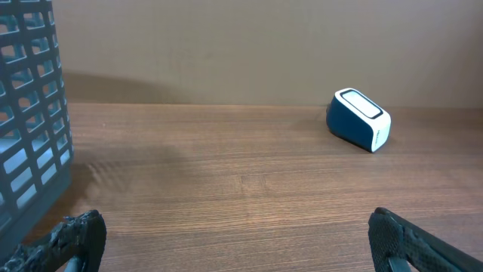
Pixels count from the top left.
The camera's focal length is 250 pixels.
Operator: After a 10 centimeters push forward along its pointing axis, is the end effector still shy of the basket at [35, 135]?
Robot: Yes.
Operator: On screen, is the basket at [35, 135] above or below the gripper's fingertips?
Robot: Above.
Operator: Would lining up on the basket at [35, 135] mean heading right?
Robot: No.
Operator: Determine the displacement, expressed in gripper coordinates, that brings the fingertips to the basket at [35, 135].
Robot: Left: 21.5 centimeters, down: 3.8 centimeters, forward: 15.6 centimeters.
